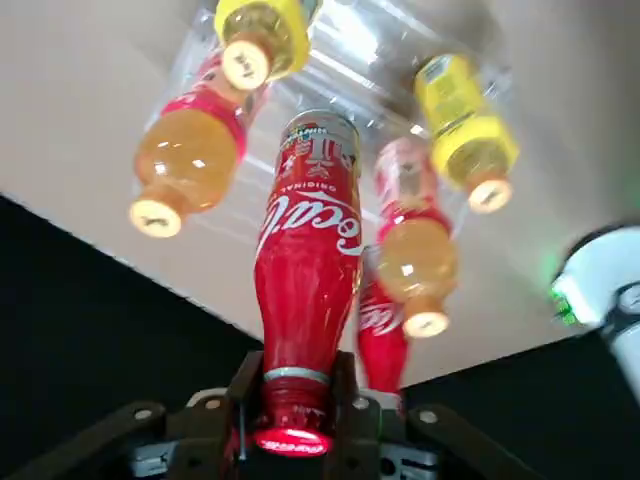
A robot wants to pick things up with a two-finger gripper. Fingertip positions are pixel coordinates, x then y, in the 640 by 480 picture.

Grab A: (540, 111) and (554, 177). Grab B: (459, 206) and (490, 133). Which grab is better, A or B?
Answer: B

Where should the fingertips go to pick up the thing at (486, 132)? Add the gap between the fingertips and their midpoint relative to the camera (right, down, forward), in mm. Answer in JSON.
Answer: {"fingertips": [[435, 178], [528, 147]], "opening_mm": 70, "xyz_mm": [123, -64, 300]}

